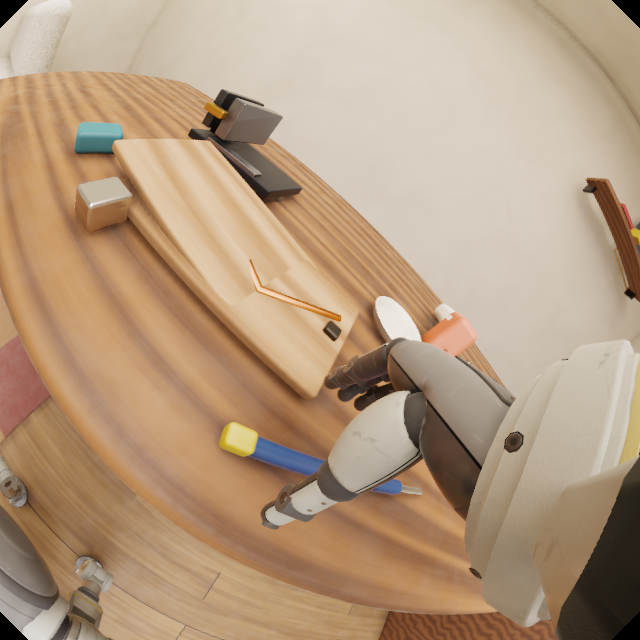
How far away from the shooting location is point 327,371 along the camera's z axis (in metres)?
0.234

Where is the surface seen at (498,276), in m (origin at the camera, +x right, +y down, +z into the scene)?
(1.105, -0.269, 1.339)

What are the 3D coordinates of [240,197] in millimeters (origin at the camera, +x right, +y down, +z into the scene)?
(-97, -150, 286)

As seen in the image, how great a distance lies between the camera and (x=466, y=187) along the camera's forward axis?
3.870 ft

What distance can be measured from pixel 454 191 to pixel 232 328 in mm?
1505

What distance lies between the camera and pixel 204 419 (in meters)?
0.159

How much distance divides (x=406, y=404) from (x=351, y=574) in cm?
19.3

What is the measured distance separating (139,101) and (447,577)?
1.010 metres

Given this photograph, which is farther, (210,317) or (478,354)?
(478,354)

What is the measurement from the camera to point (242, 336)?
20.3 centimetres

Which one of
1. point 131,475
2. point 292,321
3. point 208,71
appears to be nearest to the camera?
point 131,475

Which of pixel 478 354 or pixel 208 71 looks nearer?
pixel 478 354

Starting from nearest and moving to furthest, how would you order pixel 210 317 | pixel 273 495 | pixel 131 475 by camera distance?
pixel 131 475
pixel 273 495
pixel 210 317

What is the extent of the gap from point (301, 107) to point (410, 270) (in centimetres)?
135.2

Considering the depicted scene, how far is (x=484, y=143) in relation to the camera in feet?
3.307

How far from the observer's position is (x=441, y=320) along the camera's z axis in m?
0.458

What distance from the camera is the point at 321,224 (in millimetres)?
483

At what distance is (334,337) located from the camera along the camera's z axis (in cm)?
26.1

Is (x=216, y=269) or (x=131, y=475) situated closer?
(x=131, y=475)

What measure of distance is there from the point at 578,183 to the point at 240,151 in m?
1.806

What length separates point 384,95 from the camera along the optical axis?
1.066 metres

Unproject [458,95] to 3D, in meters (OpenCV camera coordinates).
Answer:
(0.766, -1.242, 0.915)

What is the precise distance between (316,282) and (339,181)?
1.382m
